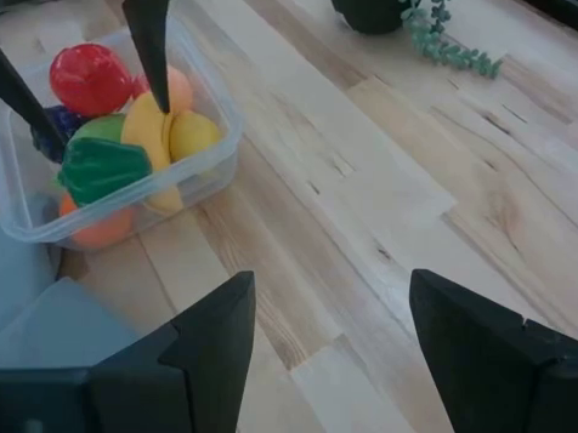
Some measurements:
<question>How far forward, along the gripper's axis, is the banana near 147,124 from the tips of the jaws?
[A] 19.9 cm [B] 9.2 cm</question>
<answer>[A] 19.9 cm</answer>
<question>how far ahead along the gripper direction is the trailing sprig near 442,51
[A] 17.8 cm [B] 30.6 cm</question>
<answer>[B] 30.6 cm</answer>
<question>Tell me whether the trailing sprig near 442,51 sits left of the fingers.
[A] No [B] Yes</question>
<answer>[A] No</answer>
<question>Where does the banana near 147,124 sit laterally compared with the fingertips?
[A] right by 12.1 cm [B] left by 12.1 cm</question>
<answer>[B] left by 12.1 cm</answer>
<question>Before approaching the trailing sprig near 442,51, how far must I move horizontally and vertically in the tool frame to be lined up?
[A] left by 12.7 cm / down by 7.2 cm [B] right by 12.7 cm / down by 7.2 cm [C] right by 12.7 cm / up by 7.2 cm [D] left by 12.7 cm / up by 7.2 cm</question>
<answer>[C] right by 12.7 cm / up by 7.2 cm</answer>
